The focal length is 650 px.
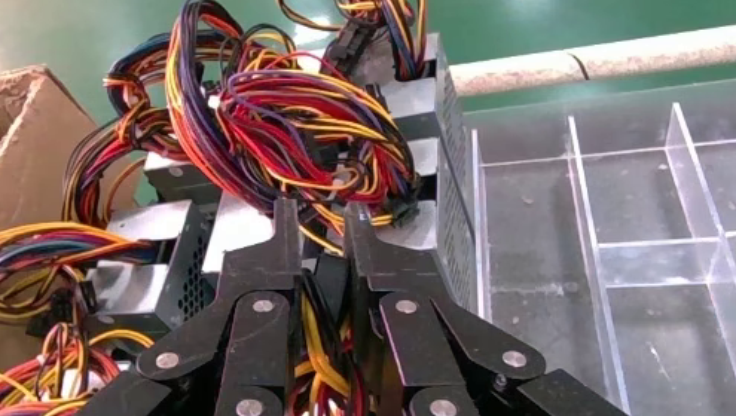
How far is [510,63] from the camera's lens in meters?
0.554

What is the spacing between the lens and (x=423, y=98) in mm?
429

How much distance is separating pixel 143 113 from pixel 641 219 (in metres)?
0.376

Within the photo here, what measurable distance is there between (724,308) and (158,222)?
375 millimetres

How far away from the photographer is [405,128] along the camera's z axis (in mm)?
428

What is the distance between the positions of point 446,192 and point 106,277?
0.219 metres

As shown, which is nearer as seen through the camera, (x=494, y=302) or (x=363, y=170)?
(x=363, y=170)

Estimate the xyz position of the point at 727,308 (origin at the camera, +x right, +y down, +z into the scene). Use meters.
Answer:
(0.231, 0.066, 0.455)

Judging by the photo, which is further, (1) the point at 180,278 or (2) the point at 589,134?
(2) the point at 589,134

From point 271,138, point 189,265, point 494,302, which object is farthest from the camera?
point 494,302

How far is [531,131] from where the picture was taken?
0.566 meters

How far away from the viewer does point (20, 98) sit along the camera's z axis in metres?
0.527

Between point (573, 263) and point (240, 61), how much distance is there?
294 mm

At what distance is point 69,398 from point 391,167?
0.648 feet

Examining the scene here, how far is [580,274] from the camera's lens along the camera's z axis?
502 mm

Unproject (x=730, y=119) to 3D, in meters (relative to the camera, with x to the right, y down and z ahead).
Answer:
(0.278, -0.068, 0.544)

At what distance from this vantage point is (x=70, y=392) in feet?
0.959

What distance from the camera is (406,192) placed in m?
0.370

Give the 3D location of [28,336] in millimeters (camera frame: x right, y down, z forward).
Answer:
(-240, 92, 431)

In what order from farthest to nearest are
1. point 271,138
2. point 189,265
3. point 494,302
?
1. point 494,302
2. point 189,265
3. point 271,138

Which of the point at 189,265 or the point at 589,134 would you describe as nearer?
the point at 189,265

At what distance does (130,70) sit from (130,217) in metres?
0.100

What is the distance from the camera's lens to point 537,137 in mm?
569
